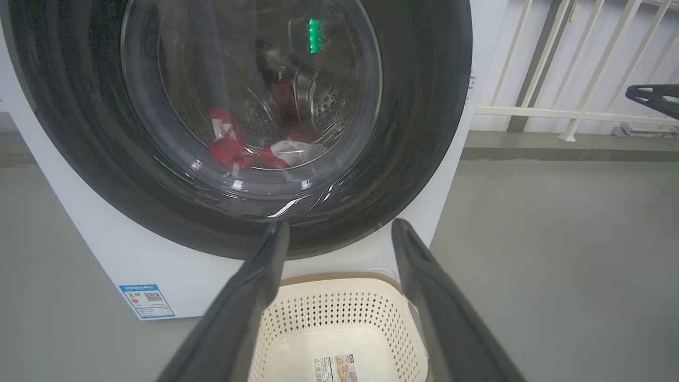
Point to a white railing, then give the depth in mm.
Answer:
(573, 112), 1333 mm

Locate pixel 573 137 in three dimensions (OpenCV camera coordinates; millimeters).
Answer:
(1320, -282, 1408)

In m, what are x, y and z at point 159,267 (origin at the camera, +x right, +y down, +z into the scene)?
(-0.310, 0.138, 0.434)

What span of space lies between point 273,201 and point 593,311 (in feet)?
2.585

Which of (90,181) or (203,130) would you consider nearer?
(90,181)

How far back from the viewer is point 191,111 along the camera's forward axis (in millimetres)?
389

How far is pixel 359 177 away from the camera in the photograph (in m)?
0.360

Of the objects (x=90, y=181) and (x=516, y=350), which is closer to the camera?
(x=90, y=181)

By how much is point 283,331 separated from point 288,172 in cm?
32.5

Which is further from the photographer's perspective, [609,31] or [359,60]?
[609,31]

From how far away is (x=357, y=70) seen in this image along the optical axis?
13.37 inches

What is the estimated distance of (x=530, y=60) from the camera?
4.102 feet

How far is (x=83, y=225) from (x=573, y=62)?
1887 mm

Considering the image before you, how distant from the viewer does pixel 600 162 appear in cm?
130.3

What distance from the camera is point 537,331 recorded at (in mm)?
548

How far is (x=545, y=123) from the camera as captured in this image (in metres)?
1.464

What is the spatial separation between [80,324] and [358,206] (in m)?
0.656

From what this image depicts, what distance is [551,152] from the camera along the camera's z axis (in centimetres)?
129.9
